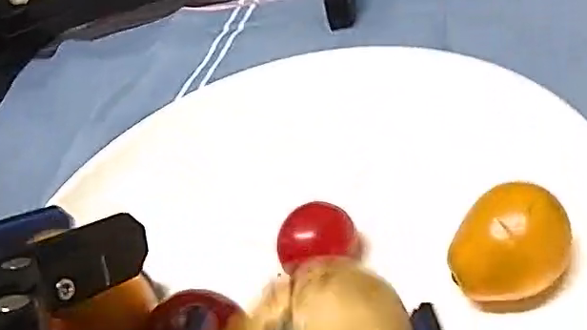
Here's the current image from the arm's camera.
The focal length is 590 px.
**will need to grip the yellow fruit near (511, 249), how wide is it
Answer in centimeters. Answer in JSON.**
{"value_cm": 4.1}

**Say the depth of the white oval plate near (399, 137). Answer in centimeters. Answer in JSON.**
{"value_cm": 25.9}

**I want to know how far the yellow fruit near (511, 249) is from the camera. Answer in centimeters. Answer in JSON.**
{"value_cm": 16.9}

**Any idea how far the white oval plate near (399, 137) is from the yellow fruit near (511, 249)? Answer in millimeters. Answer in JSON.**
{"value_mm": 100}

